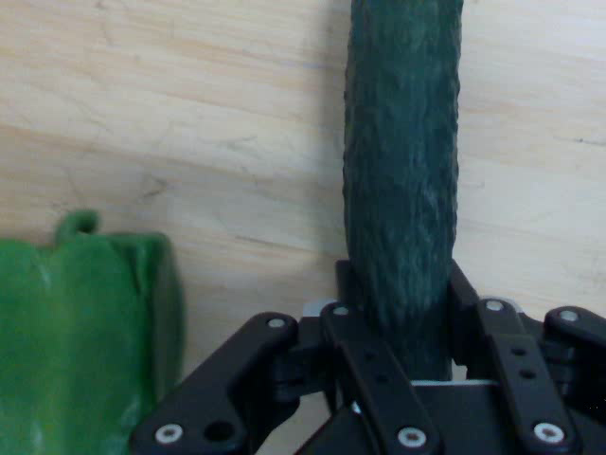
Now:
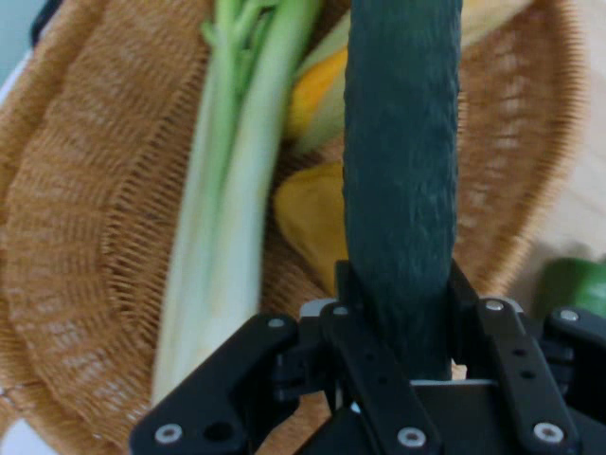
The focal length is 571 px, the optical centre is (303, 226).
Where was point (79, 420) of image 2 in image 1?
out of view
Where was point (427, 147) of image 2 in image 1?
moved
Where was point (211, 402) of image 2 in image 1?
on the gripper
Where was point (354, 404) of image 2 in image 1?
on the gripper
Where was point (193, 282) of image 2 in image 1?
out of view
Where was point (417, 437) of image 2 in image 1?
on the gripper
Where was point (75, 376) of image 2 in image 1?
out of view
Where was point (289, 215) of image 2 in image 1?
out of view
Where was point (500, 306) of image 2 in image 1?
on the gripper
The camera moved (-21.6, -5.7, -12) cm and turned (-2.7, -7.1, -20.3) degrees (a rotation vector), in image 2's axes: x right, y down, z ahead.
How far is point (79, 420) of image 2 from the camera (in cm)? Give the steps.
Same point in image 1: out of view, so can't triangulate
Estimated depth ≈ 30.4 cm
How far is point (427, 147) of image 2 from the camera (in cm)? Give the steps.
Same point in image 1: it moved, so can't triangulate
Estimated depth ≈ 15.7 cm
